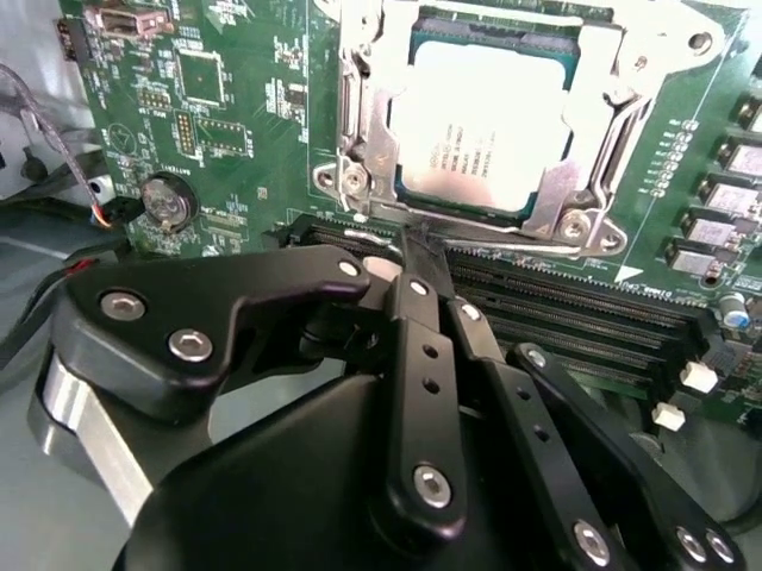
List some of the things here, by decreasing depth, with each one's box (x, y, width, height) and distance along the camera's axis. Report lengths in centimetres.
- black RAM slot: [270, 217, 456, 177]; 16.0 cm
- green motherboard: [61, 0, 701, 421]; 15.5 cm
- cylindrical capacitor: [719, 293, 31, 35]; 13.8 cm
- metal CPU socket bracket: [313, 0, 412, 256]; 11.2 cm

